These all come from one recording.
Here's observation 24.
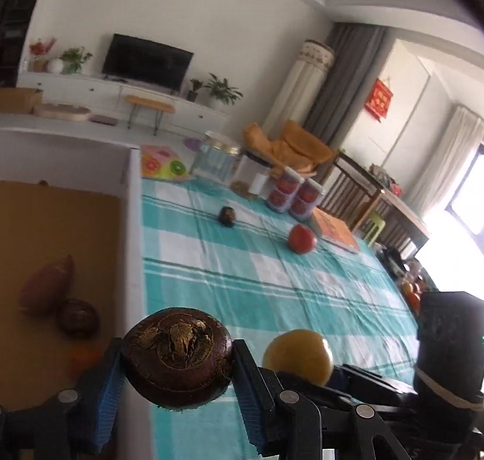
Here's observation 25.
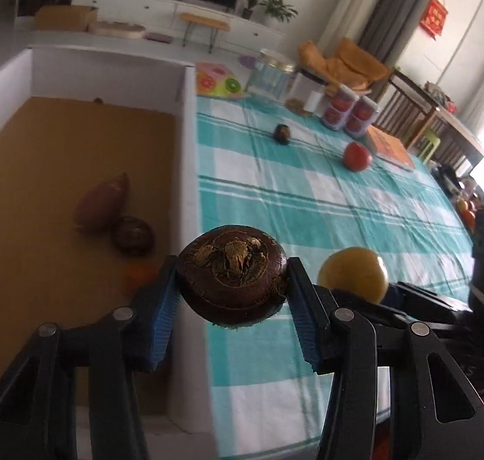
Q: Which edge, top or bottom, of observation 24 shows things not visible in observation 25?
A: top
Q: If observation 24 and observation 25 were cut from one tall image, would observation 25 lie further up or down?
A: down
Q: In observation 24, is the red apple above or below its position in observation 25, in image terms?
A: below
